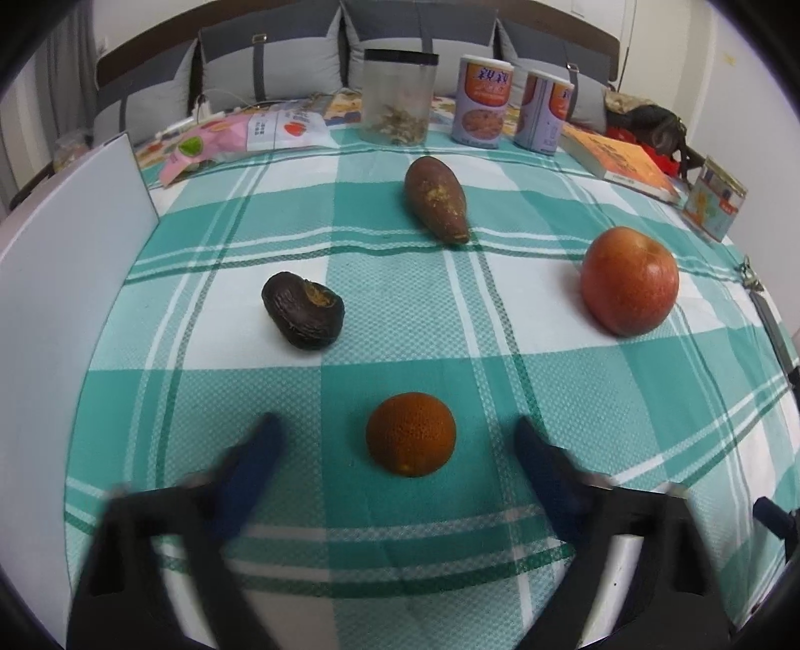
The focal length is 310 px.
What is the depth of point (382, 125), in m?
0.308
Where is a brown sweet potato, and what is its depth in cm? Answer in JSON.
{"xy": [435, 197], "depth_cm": 18.2}
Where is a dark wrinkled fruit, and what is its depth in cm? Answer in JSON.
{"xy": [302, 310], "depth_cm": 12.3}
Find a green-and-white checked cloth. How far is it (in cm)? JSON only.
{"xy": [400, 310], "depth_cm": 15.9}
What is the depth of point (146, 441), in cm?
10.7
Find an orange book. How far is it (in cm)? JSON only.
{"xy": [620, 163], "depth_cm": 32.4}
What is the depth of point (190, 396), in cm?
12.4
